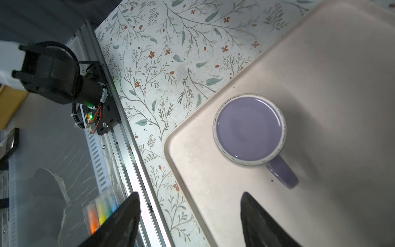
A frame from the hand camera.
For a straight-on approach to the purple mug @ (249, 128), shift the end effector 2 inches right and 1 inch up.
Only counting the approach direction, the purple mug @ (249, 128) is forward of the fingertip plane by 2 inches.
